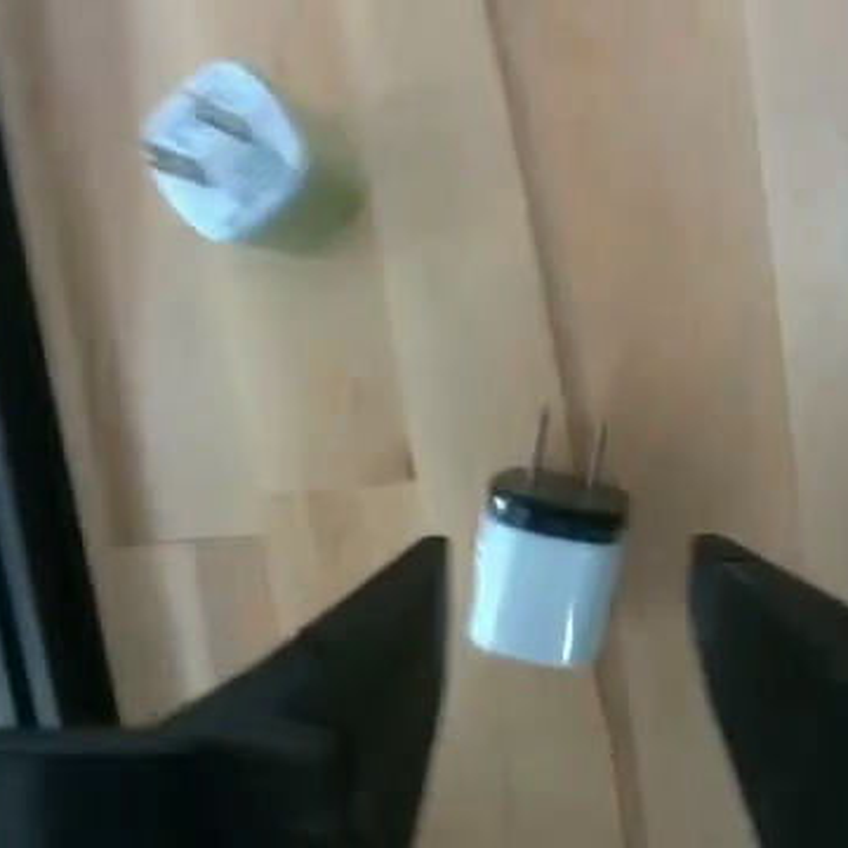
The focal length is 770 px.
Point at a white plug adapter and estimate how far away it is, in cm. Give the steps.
Position in the image: (545, 566)
Edges: (480, 527), (621, 553)
Size in the image = √((621 - 480)² + (553 - 527)²) = 143 px
Physical size ≈ 2.9 cm
Depth = focal length · physical size / size in the image = 770 · 2.9 / 143 = 15.6 cm
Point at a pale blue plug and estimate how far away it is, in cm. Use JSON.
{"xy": [227, 156], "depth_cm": 14.6}
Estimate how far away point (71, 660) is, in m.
0.200
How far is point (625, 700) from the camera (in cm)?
18.0
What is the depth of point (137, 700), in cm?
20.7
